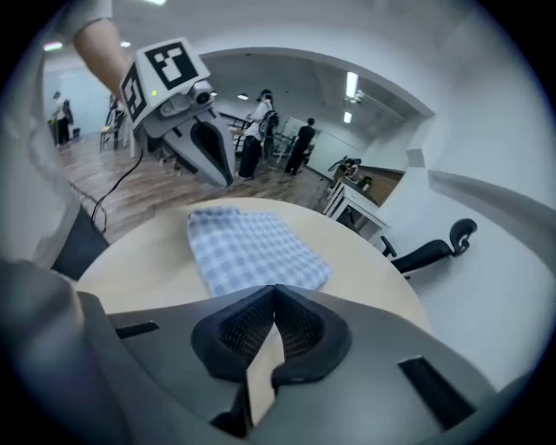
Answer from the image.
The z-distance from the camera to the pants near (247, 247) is 25.4cm.
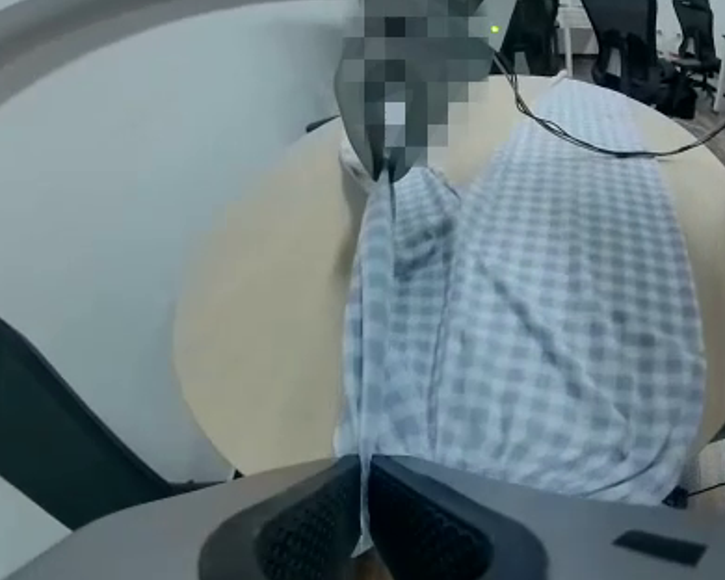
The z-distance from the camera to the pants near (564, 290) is 21.7cm.
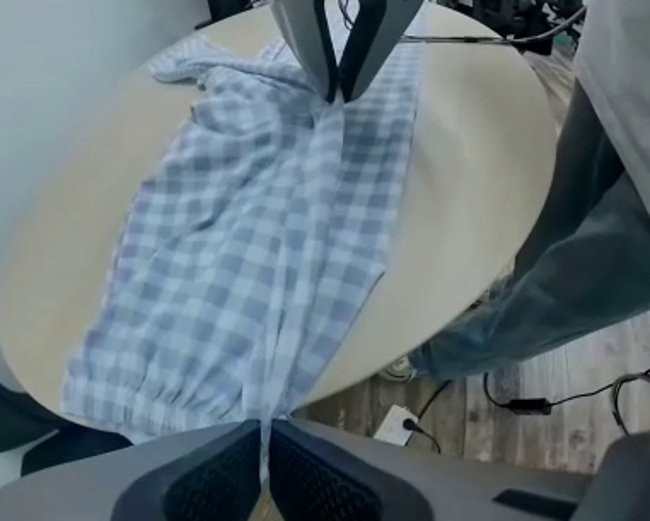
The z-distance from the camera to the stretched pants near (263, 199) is 17.7cm.
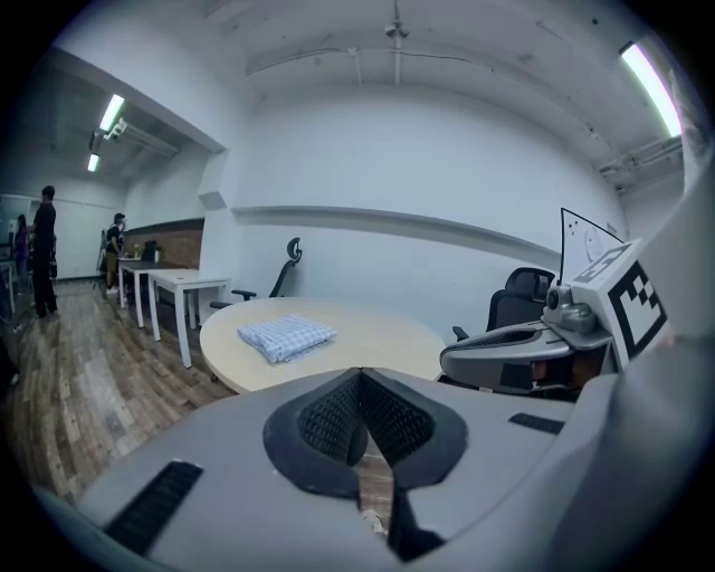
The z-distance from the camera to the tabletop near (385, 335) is 65.5cm.
